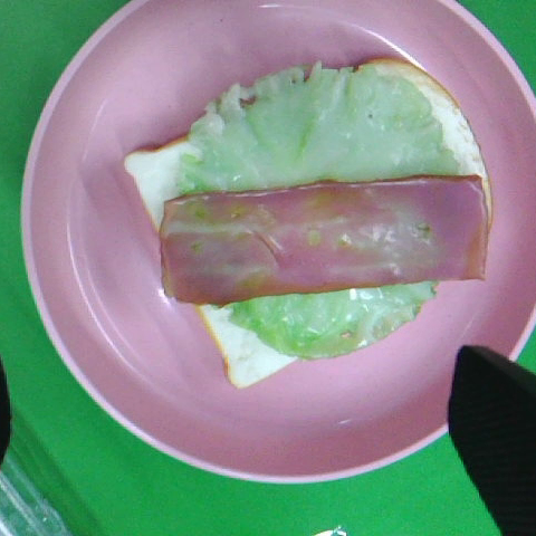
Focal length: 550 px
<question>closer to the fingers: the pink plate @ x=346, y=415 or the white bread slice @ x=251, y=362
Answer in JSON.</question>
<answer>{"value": "white bread slice"}</answer>
